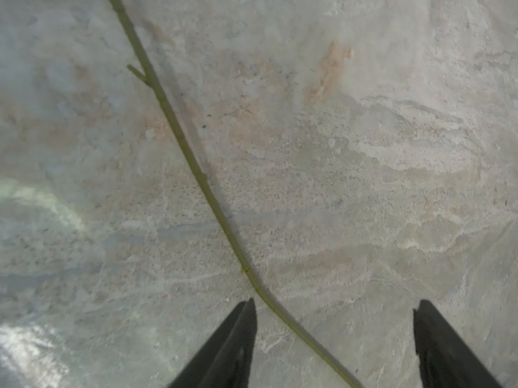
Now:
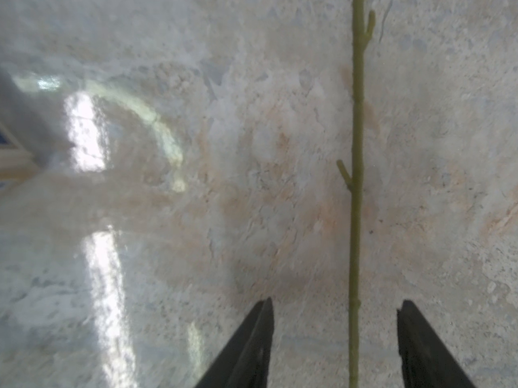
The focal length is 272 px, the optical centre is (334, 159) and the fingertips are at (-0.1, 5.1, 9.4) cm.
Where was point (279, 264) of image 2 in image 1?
[126, 173]
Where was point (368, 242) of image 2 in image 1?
[205, 135]
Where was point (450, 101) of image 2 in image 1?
[231, 5]
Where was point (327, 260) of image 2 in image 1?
[172, 159]
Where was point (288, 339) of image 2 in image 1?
[164, 231]
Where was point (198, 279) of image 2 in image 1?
[48, 207]
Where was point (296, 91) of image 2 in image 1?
[74, 26]
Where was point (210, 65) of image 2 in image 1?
out of view
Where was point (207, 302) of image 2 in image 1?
[67, 223]
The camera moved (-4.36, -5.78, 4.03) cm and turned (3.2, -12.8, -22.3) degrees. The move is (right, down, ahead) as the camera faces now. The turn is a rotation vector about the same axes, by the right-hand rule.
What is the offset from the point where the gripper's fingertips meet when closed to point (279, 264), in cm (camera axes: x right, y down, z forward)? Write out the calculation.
Same point in image 1: (126, 173)
Lens distortion: small
Corrected for the turn = (126, 173) rotated by (-3.2, 12.8, 22.3) degrees = (215, 126)
Disparity in y = 126 - 264 = -138 px
Pixels from centre = 126 - 159 = -33 px
Depth = (focal length × move down - pixels from centre × move ahead) / disparity = (272 × (-5.78) - (-33) × 4.03) / (-138) = (-1572.16 - (-132.99)) / (-138) = -1439.17 / (-138) = 10.4 cm
Right of the camera ≈ -2.1 cm
Down from the camera ≈ 3.7 cm
From the fingertips = (right, down, depth) - fingertips = (-2.1, 3.7, 10.4) - (-0.1, 5.1, 9.4) = (-2.0, -1.4, 1.0) cm
Would the fingertips close on that exact spot? no
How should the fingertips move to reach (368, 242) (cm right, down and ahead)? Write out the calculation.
Same point in image 1: (205, 135)
Lens distortion: small
Corrected for the turn = (205, 135) rotated by (-3.2, 12.8, 22.3) degrees = (287, 119)
Disparity in y = 119 - 242 = -123 px
Pixels from centre = 119 - 159 = -40 px
Depth = (focal length × move down - pixels from centre × move ahead) / disparity = (272 × (-5.78) - (-40) × 4.03) / (-123) = (-1572.16 - (-161.2)) / (-123) = -1410.96 / (-123) = 11.5 cm
Right of the camera ≈ 1.4 cm
Down from the camera ≈ 3.3 cm
From the fingertips = (right, down, depth) - fingertips = (1.4, 3.3, 11.5) - (-0.1, 5.1, 9.4) = (1.5, -1.8, 2.1) cm
Would the fingertips close on that exact spot? no
